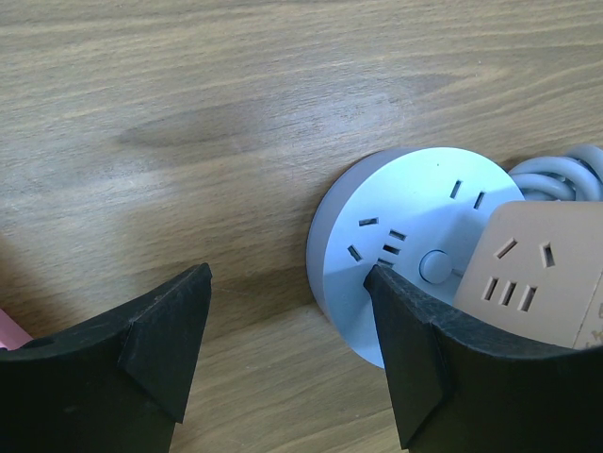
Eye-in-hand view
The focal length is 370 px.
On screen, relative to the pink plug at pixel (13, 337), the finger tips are higher.
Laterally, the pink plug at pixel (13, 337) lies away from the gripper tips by 9.5 cm to the left.
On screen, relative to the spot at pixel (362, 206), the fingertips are lower.
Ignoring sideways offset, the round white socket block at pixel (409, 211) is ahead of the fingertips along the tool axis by 1.8 cm.
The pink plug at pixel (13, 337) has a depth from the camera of 12.6 cm.
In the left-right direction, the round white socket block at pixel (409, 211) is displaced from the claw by 4.8 cm to the right.
